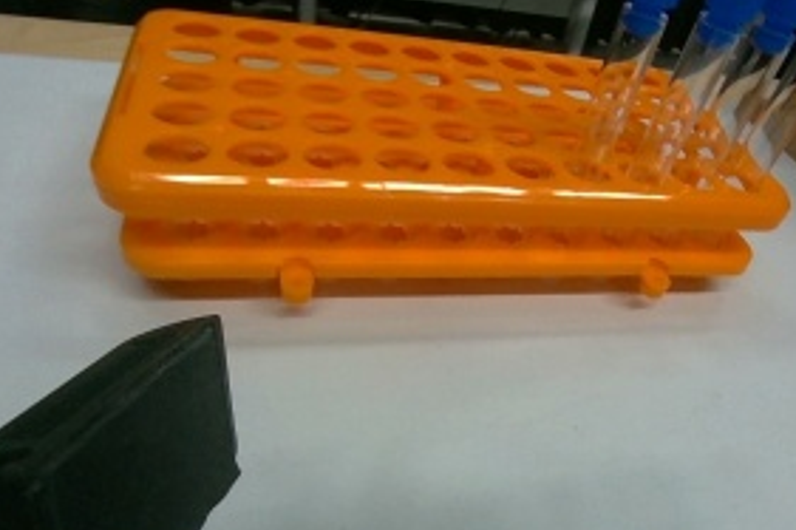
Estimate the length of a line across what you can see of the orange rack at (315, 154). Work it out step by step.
Actual size ≈ 23.8 cm
Edge pixels: (100, 140), (781, 219)
Size in pixels = √((781 − 100)² + (219 − 140)²) = 686 px
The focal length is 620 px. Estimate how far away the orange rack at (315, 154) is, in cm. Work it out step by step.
Distance from the camera = focal length × actual size / size in pixels = 620 × 23.8 / 686 = 21.5 cm
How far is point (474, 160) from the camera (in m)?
0.215
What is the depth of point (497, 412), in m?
0.197
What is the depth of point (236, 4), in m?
1.889
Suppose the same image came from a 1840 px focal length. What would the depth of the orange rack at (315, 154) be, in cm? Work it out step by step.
Distance from the camera = focal length × actual size / size in pixels = 1840 × 23.8 / 686 = 63.8 cm
